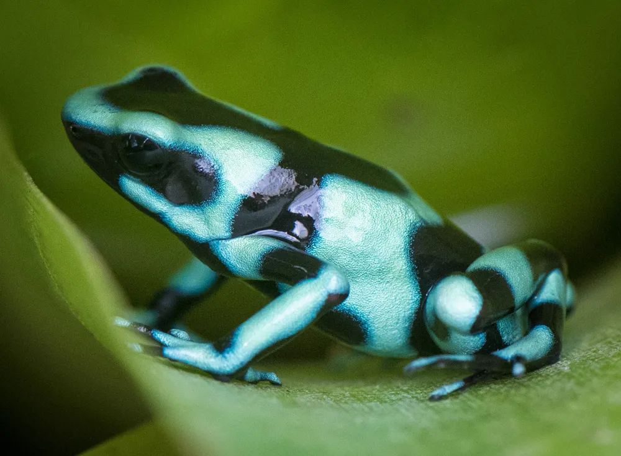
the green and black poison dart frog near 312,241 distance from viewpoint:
2.3 inches
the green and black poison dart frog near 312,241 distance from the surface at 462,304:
0.4 inches
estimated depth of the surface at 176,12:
2.4 inches
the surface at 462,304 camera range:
2.2 inches
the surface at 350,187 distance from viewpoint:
2.3 inches
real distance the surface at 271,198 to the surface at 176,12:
0.5 inches
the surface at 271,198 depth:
2.3 inches
